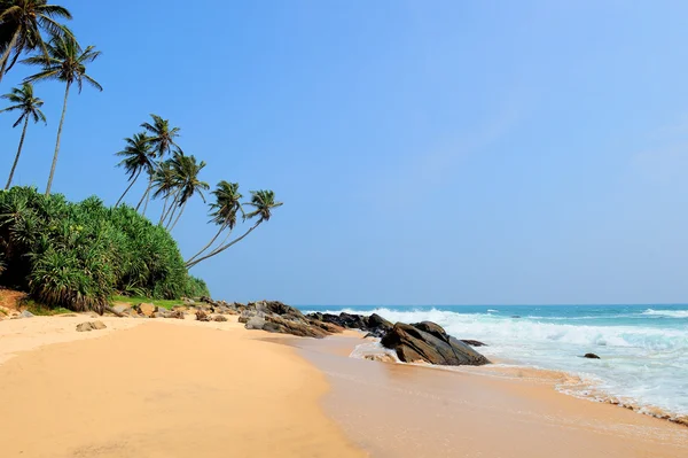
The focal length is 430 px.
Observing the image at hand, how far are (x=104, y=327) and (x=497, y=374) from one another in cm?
1026

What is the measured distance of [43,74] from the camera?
31812 mm

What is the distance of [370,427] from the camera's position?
5.26 metres

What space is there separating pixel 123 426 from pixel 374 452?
2.63 m

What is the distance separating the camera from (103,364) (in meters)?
6.80

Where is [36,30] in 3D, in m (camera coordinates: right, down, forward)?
(-17.53, -11.29, 24.41)

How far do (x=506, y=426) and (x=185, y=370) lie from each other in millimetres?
5062

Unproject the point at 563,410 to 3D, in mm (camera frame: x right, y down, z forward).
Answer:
(3736, 3082, 7293)

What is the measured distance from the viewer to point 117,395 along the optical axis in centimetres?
543

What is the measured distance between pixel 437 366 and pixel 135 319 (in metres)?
9.97

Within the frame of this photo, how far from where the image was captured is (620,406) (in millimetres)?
7766

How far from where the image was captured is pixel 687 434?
20.1ft

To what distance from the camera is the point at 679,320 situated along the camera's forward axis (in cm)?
4441

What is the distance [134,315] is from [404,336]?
1090cm

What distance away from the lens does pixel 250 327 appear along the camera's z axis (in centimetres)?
1847

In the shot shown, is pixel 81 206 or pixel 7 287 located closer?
pixel 7 287

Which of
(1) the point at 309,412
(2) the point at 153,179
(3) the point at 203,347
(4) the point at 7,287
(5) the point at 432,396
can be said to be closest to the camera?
(1) the point at 309,412

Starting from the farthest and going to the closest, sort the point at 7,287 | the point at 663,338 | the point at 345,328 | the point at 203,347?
the point at 345,328 → the point at 663,338 → the point at 7,287 → the point at 203,347

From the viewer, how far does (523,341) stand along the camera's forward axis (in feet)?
76.8

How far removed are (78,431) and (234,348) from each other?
6.09m

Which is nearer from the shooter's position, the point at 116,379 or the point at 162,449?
the point at 162,449

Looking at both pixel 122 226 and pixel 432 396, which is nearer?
pixel 432 396

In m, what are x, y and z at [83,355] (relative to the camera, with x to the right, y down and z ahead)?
(-4.37, 2.11, 7.18)
